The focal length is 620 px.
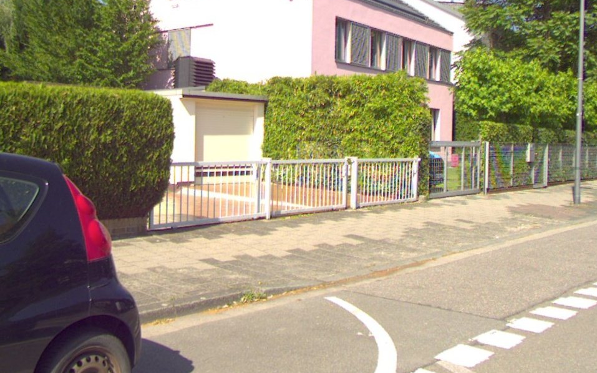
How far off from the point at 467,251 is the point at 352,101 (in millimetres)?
7490

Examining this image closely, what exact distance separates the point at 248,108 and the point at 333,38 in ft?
21.3

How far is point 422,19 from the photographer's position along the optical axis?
95.4 ft

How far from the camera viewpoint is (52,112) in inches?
278

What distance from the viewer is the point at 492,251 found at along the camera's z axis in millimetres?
9455

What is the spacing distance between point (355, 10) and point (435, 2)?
45.2ft

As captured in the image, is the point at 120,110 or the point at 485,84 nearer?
the point at 120,110

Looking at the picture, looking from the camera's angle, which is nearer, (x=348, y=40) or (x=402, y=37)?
(x=348, y=40)

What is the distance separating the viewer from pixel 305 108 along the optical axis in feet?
56.0

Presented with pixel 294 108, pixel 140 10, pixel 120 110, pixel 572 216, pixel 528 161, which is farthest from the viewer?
pixel 140 10

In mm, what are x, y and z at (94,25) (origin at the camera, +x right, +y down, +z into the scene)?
(-8238, -6238, 23842)

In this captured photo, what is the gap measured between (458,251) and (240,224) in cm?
327

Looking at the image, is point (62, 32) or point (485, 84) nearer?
point (485, 84)

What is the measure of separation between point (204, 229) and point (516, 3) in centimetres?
2495

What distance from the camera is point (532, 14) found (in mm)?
31938

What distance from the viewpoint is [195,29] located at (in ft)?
81.4

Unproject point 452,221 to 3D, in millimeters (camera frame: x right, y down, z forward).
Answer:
(2793, 593, 12243)

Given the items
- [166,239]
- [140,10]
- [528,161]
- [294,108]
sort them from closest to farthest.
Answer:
[166,239] < [294,108] < [528,161] < [140,10]

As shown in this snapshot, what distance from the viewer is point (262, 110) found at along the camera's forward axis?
18.0m

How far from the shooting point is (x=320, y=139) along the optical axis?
1684 cm

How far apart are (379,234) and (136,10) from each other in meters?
17.3

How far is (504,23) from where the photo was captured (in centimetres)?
3104

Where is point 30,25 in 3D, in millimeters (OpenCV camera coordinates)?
(-11274, -6537, 24394)
